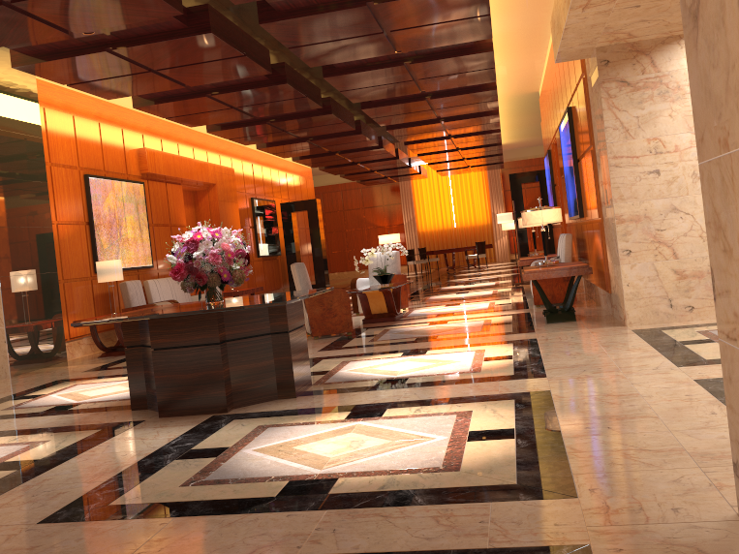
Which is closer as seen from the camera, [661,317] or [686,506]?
[686,506]

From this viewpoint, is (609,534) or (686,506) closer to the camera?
(609,534)

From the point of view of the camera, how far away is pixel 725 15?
7.93 feet

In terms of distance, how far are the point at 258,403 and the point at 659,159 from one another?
183 inches

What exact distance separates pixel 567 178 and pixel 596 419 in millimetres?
8624

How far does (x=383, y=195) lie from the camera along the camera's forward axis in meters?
33.6

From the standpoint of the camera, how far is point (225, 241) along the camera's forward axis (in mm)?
6549

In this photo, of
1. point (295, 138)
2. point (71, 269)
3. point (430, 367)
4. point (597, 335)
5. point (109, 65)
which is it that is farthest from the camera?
point (295, 138)

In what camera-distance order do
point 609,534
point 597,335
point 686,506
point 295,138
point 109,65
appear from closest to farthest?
point 609,534 < point 686,506 < point 597,335 < point 109,65 < point 295,138

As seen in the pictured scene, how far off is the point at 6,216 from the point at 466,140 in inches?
477

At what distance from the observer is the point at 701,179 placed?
2954mm

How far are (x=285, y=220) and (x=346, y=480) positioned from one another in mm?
18749

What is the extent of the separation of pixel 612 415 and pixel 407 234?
28814 millimetres

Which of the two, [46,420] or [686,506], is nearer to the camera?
[686,506]

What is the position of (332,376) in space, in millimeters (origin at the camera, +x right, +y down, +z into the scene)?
(-313, 837, 7269)

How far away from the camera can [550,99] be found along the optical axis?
15254 millimetres

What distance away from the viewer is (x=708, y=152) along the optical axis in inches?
111

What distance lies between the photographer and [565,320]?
9.51 m

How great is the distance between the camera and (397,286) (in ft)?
38.3

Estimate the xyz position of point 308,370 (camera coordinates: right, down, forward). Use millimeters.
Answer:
(-484, 737, 6783)

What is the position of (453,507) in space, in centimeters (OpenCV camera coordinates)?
(32, 89, 338)

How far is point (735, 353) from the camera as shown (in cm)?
278

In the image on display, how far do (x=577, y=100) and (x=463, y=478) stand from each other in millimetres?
7491
